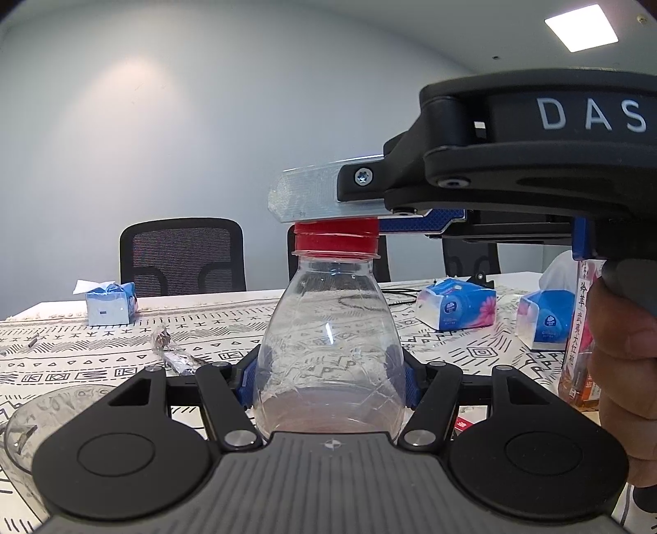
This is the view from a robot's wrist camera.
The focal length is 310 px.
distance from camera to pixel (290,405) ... 99 millimeters
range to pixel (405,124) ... 1963 millimeters
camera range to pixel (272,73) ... 1564 millimeters
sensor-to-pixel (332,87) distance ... 1728 millimeters
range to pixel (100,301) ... 485 millimeters
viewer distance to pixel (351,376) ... 99 millimeters
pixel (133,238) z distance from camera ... 856 millimeters
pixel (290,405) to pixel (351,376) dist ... 23 millimeters
